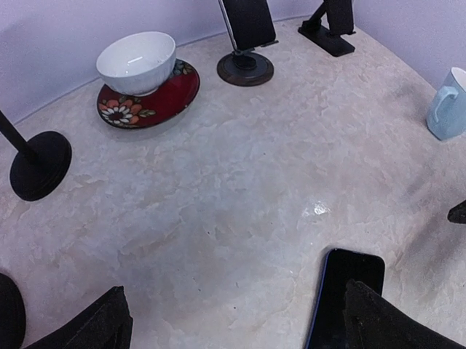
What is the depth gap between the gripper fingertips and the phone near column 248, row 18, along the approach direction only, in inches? Depth-wise, along the approach, the phone near column 248, row 18 lies in front of the fingers by 12.3 in.
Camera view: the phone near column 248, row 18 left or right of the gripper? From the hand's current position, the phone near column 248, row 18 is to the right.
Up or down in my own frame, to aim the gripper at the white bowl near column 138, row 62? In the end effector's frame, pointing straight at the white bowl near column 138, row 62 requires the gripper to move up.
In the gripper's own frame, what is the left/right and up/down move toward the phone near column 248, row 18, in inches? The in-plane displacement from the gripper axis to the phone near column 248, row 18 amounts to 0.8 in right and 5.7 in up.
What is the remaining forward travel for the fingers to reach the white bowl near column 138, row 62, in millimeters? Only counting the approach direction, the white bowl near column 138, row 62 is forward of the fingertip plane by 336 mm.
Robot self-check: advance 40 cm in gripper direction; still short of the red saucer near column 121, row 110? No.
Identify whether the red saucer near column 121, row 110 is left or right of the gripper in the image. To bring the tool in line with the red saucer near column 121, row 110, nudge it left.
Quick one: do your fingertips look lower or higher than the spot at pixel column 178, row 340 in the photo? In the photo, the fingertips appear higher than the spot at pixel column 178, row 340.
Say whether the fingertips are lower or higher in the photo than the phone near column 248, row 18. In the photo, the fingertips appear lower than the phone near column 248, row 18.
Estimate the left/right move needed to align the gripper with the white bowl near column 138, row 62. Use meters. The arm's lateral step to align the jaws with the white bowl near column 138, row 62 is 0.148 m left.
